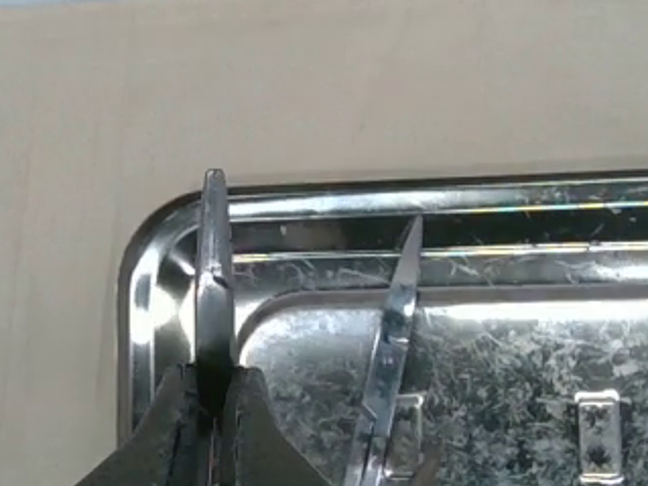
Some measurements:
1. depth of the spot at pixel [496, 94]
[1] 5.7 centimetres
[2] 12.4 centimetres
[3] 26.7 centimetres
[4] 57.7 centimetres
[3]
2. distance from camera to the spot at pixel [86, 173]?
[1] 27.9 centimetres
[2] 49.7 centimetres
[1]
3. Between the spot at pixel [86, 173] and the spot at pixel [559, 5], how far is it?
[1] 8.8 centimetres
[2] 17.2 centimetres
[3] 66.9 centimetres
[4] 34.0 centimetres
[2]
